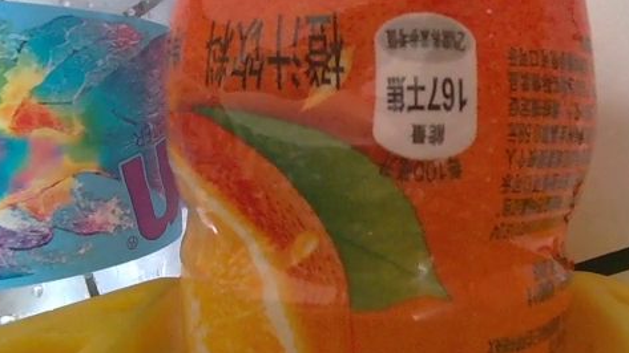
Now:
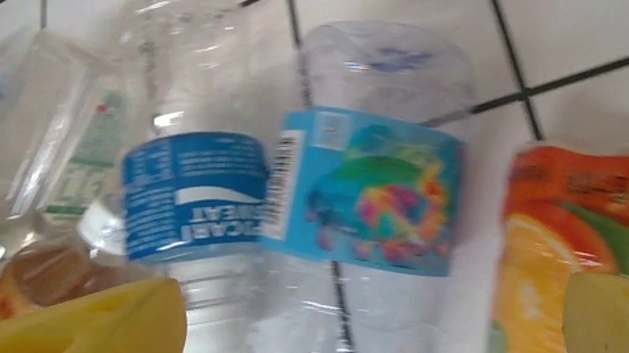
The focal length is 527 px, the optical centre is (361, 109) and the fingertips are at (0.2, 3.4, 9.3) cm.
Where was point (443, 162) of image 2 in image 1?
[45, 62]
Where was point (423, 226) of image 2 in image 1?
[25, 192]
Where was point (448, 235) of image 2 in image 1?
[112, 190]
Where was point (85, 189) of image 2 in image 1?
out of view
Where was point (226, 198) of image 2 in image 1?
out of view
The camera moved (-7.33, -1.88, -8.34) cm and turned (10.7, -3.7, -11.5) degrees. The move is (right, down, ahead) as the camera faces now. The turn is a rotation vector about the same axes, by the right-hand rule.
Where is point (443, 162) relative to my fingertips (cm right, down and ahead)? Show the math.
Match in image 1: (45, 62)
Lens distortion: small
Without the rotation = (45, 62) rotated by (-10.7, 3.7, 11.5) degrees = (97, 104)
Shift in x = 97 - 443 = -346 px
Pixels from centre = 97 - 361 = -264 px
Depth = (focal length * move right - pixels from centre * move ahead) / shift = (527 * (-7.33) - (-264) * (-8.34)) / (-346) = (-3862.91 - 2201.76) / (-346) = -6064.67 / (-346) = 17.5 cm
Right of the camera = (x - centre x) * depth / focal length = (443 - 361) * 17.5 / 527 = 2.7 cm
Down from the camera = (y - centre y) * depth / focal length = (162 - 109) * 17.5 / 527 = 1.8 cm
Offset = (right, down, depth) - fingertips = (2.7, 1.8, 17.5) - (0.2, 3.4, 9.3) = (2.5, -1.6, 8.2) cm
Would the fingertips close on that exact spot? no
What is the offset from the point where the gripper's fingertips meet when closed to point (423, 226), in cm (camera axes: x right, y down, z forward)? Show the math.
Match in image 1: (25, 192)
Lens distortion: small
Without the rotation = (25, 192) rotated by (-10.7, 3.7, 11.5) degrees = (41, 224)
Shift in x = 41 - 423 = -382 px
Pixels from centre = 41 - 361 = -320 px
Depth = (focal length * move right - pixels from centre * move ahead) / shift = (527 * (-7.33) - (-320) * (-8.34)) / (-382) = (-3862.91 - 2668.8) / (-382) = -6531.71 / (-382) = 17.1 cm
Right of the camera = (x - centre x) * depth / focal length = (423 - 361) * 17.1 / 527 = 2.0 cm
Down from the camera = (y - centre y) * depth / focal length = (226 - 109) * 17.1 / 527 = 3.8 cm
Offset = (right, down, depth) - fingertips = (2.0, 3.8, 17.1) - (0.2, 3.4, 9.3) = (1.8, 0.4, 7.8) cm
Would the fingertips close on that exact spot? no
